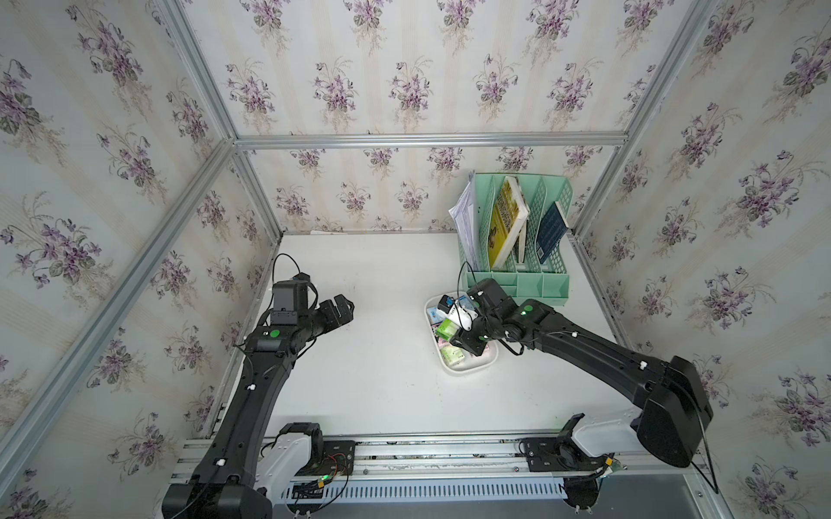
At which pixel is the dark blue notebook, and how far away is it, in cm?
(553, 227), 106.1 cm
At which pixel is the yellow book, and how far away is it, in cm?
(510, 211), 96.1 cm
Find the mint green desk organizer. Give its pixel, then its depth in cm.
(525, 270), 112.2 cm
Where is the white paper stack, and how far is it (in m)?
(463, 211), 0.879 m
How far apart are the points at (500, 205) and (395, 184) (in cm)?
36.8
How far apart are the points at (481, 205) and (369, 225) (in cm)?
44.0
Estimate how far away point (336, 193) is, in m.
1.14
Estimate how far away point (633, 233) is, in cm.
98.7
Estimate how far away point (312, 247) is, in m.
1.25
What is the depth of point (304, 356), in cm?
64.2
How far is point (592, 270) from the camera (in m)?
1.18
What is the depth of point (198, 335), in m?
0.83
